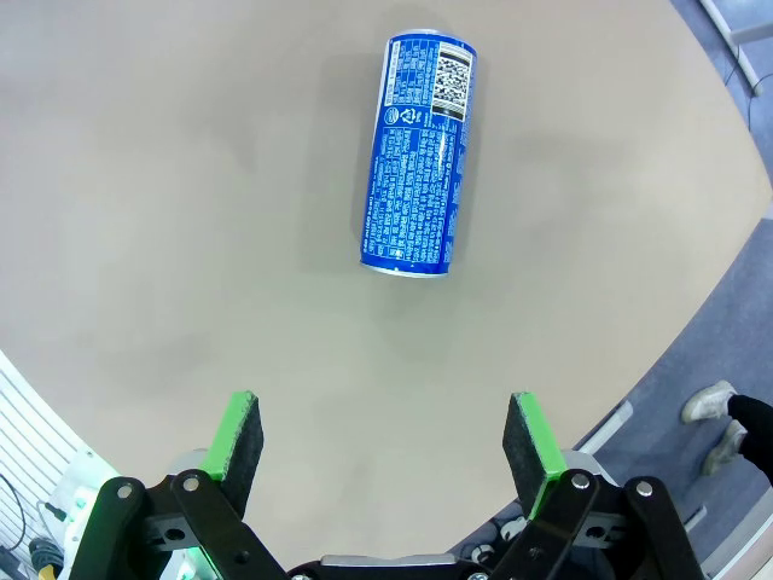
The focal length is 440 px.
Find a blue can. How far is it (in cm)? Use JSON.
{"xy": [428, 75], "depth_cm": 20.8}
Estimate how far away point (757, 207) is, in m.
0.307
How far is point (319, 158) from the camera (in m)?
0.262
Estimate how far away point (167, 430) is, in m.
0.291
